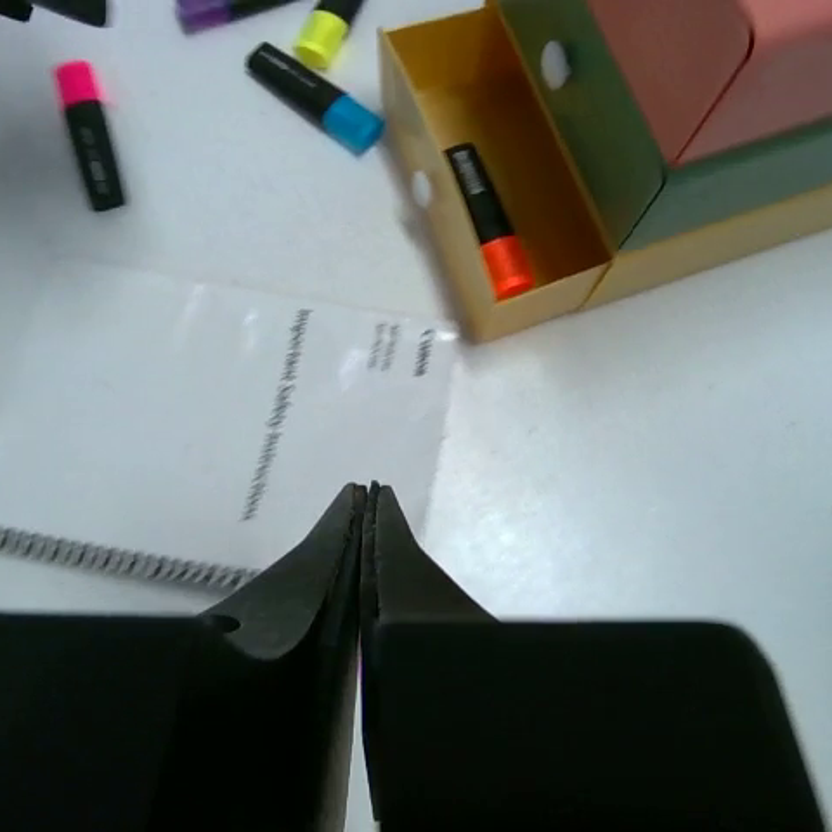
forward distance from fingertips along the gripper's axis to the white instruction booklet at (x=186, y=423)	0.17 m
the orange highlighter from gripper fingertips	0.29 m
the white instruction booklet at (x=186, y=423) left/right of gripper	Left
